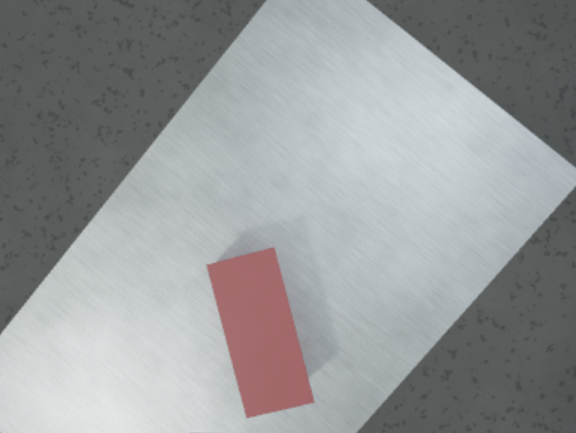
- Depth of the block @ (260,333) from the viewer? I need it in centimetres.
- The distance from the camera to the block @ (260,333) is 27.3 cm.
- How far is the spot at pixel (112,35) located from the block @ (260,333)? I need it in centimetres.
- Measured point to point, the spot at pixel (112,35) and the block @ (260,333) are 24.7 cm apart.
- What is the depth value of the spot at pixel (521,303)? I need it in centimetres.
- In camera coordinates, the spot at pixel (521,303) has a depth of 33.7 cm.
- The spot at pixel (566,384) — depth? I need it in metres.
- In this image, the depth of the spot at pixel (566,384) is roughly 0.335 m.
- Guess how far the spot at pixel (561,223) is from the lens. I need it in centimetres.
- Looking through the camera, the spot at pixel (561,223) is about 34.4 cm away.
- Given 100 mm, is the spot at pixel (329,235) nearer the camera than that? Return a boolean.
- False
